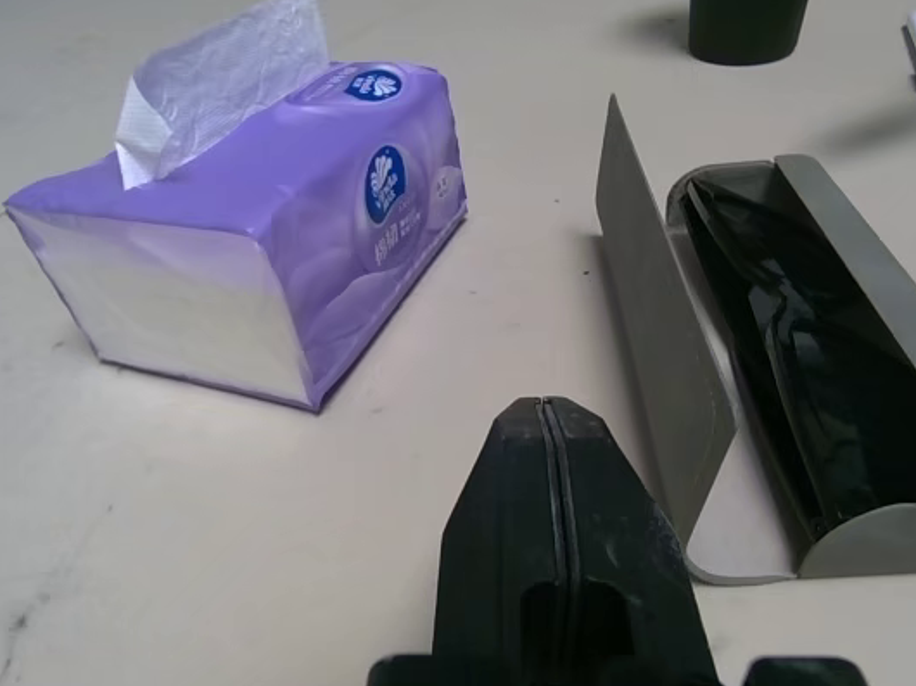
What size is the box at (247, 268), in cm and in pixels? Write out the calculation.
Actual size ≈ 14.4 cm
Edges: (85, 333), (462, 182)
Size in the image = √((462 − 85)² + (333 − 182)²) = 406 px
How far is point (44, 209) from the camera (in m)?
0.193
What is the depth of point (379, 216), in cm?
21.7
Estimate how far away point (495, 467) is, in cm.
9.7
